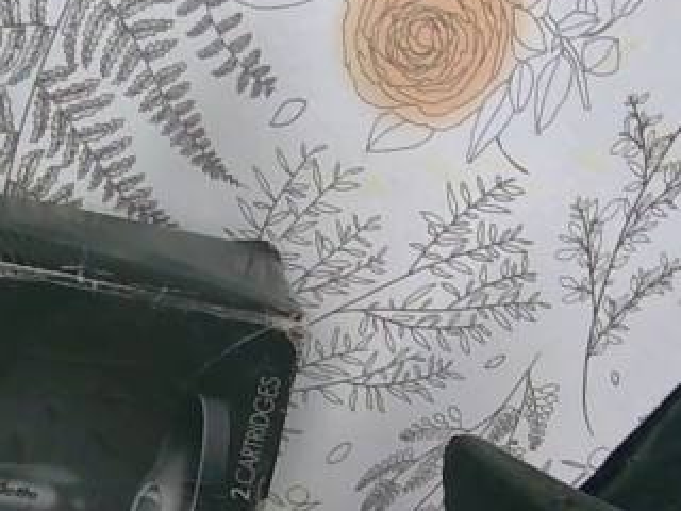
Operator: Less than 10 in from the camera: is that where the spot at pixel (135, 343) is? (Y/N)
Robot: Y
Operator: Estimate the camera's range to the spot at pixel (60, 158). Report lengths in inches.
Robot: about 7.5 in
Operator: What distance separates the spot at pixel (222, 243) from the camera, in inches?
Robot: about 7.5 in
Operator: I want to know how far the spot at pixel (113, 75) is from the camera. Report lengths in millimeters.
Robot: about 189 mm
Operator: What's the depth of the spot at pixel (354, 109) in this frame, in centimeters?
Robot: about 20.2 cm
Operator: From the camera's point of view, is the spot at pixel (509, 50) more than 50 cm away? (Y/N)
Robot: N
